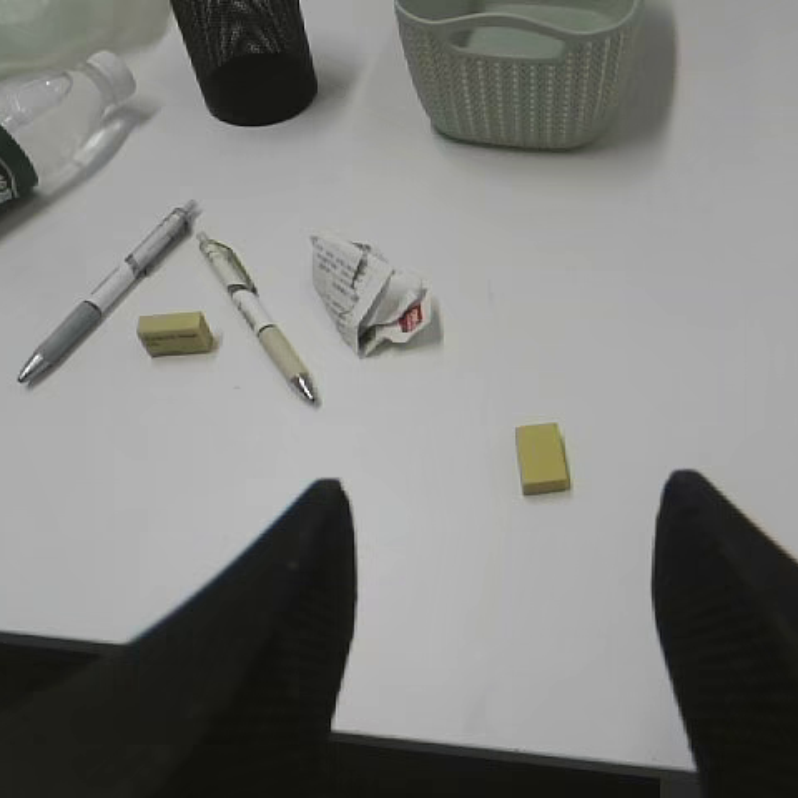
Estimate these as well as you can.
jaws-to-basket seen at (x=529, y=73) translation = Right by 0.021 m, then up by 0.032 m, then forward by 0.406 m.
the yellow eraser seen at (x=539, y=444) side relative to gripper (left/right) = Right.
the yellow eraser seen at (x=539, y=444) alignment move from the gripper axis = Right by 0.019 m, then down by 0.118 m.
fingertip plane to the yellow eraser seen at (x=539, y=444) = 0.233 m.
